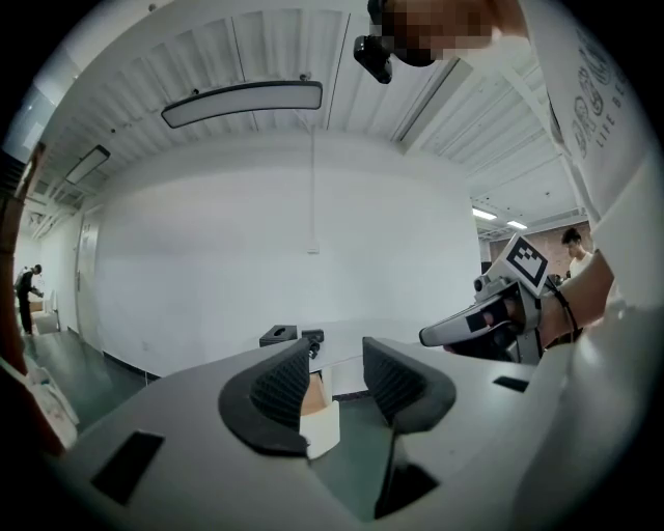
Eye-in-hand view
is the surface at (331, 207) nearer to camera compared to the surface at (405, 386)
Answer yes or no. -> no
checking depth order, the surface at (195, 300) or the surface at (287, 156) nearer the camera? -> the surface at (195, 300)
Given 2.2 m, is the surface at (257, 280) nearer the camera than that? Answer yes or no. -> yes
